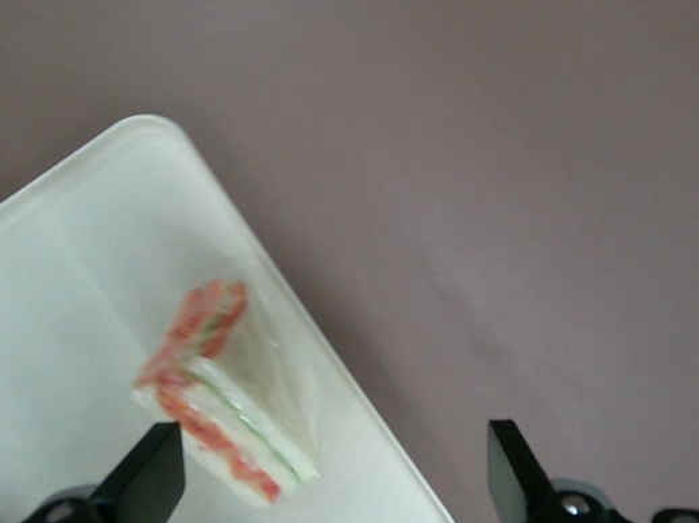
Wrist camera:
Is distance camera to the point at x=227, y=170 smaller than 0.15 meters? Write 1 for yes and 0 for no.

0

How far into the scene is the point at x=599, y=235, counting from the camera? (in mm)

Approximately 356 millimeters.

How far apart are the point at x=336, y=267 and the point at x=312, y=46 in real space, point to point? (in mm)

Approximately 161 millimeters.

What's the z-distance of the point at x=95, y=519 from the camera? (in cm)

Approximately 9.9 centimeters.

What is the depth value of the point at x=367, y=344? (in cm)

Approximately 35.9 centimeters.

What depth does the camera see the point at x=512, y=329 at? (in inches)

Approximately 14.0 inches.

